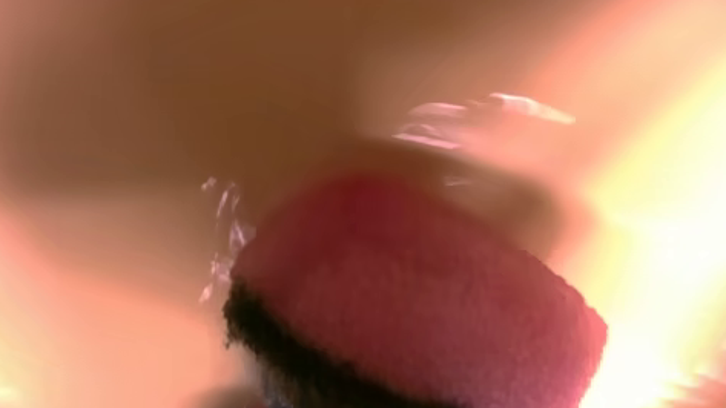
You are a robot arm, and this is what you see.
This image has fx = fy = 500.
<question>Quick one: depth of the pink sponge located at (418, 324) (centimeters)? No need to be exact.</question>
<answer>It's about 7cm away.</answer>
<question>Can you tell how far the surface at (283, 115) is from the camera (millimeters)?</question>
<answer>68mm from the camera.</answer>
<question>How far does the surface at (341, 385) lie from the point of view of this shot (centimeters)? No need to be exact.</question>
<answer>Close to 7cm.</answer>
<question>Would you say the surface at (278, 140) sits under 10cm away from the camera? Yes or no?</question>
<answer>Yes</answer>
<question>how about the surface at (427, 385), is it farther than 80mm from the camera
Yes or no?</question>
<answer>No</answer>
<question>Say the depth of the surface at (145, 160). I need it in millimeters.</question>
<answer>It's about 71mm away.</answer>
